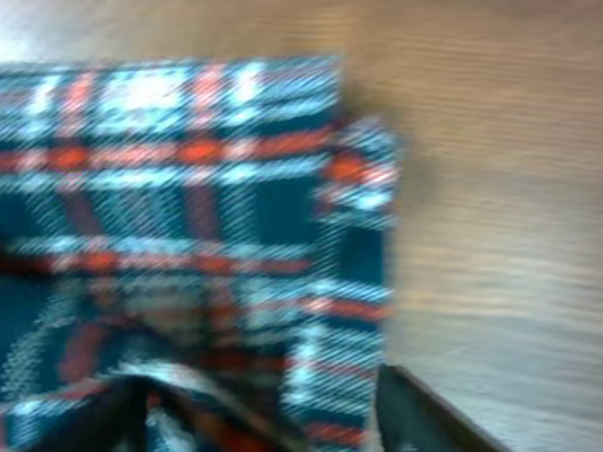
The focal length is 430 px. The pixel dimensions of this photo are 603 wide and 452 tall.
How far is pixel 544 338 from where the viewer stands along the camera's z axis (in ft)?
0.499

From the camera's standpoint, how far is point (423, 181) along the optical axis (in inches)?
5.82

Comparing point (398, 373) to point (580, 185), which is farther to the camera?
point (580, 185)

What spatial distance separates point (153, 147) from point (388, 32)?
87 mm

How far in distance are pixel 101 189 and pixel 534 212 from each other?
0.139 m

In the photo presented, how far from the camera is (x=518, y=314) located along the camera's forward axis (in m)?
0.151

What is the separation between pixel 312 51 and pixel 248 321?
0.093m

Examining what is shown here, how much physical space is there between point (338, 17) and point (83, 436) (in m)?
0.138

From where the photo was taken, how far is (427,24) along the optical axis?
0.144 m

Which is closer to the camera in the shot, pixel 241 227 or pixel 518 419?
pixel 241 227

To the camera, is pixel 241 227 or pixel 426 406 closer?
pixel 426 406

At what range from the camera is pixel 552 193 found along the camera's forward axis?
148mm

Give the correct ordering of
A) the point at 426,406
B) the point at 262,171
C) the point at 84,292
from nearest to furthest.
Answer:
1. the point at 426,406
2. the point at 262,171
3. the point at 84,292

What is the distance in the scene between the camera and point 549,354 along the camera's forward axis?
0.500 ft

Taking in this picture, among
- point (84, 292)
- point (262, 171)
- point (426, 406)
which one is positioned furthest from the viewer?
point (84, 292)

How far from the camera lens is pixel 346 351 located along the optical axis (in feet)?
0.426

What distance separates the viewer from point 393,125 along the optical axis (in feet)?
0.480

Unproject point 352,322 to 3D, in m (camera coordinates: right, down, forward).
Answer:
(0.015, 0.029, 0.130)

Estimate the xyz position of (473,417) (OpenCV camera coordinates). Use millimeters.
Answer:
(61, 68, 154)

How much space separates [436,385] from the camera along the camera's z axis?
0.503ft

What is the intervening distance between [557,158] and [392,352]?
0.086 meters

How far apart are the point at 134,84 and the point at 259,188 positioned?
46 mm

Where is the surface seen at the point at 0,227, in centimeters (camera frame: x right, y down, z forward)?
(-9.6, 0.1, 12.9)
